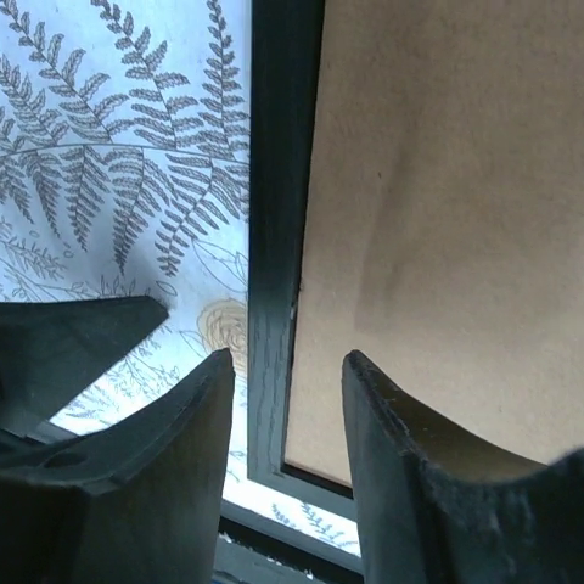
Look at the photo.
Laterally, the patterned cloth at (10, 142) lies away from the gripper tips by 10.1 cm to the left.
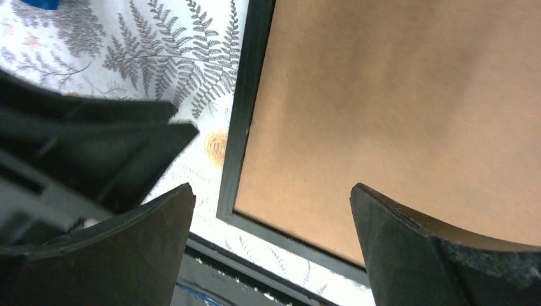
Laterally, the patterned cloth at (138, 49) lies away from the gripper tips by 11.3 cm to the left.
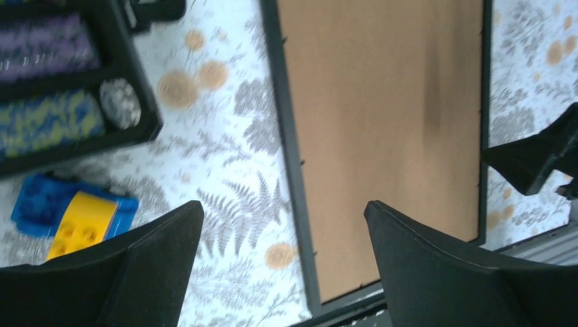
Laterally, the brown backing board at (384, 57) lies away from the gripper tips by 12.4 cm to the right.
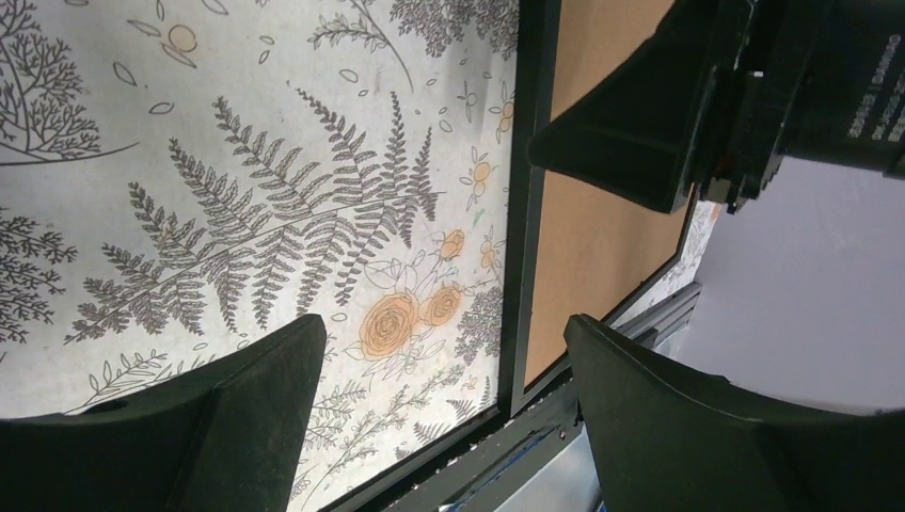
Laterally, the brown backing board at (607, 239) lies away from the gripper tips by 13.6 cm to the right.
